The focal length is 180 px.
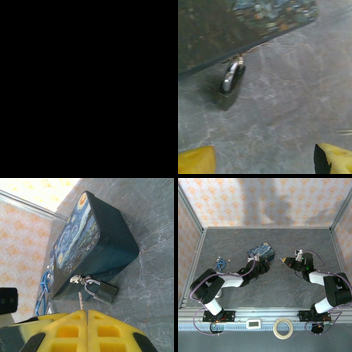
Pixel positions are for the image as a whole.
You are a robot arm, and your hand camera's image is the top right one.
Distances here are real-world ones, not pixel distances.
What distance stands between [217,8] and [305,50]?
0.732 feet

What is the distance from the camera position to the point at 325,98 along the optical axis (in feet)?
0.982

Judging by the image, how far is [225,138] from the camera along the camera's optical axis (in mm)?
153

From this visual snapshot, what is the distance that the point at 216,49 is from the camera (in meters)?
0.074

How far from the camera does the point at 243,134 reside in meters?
0.168

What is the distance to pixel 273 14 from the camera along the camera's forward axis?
108mm

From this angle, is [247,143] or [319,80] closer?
[247,143]

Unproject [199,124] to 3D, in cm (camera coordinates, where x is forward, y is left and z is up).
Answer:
(13.9, 5.0, -2.9)

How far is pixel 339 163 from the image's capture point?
0.070 meters

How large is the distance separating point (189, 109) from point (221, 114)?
0.028 m

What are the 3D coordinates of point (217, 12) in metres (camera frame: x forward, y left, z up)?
(0.078, 0.021, 0.032)

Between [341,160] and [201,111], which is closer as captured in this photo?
[341,160]

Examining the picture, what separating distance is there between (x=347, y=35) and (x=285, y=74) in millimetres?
309

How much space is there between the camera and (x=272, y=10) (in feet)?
0.356

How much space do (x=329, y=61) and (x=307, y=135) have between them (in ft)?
0.539

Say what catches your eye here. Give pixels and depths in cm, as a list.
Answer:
- padlock (229,86): 12.8 cm

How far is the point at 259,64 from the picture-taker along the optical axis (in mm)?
201

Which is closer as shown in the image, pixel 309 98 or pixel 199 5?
pixel 199 5
